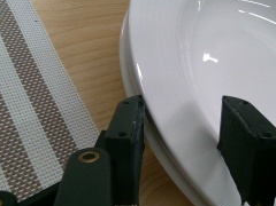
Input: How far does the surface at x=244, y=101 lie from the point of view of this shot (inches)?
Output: 3.5 in
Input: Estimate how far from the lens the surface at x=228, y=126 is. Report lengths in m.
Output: 0.087 m
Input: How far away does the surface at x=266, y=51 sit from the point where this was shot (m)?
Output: 0.192 m
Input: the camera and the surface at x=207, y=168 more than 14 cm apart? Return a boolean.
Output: false
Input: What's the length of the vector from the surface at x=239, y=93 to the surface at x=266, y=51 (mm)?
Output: 51 mm
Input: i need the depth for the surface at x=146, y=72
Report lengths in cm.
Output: 10.1 cm
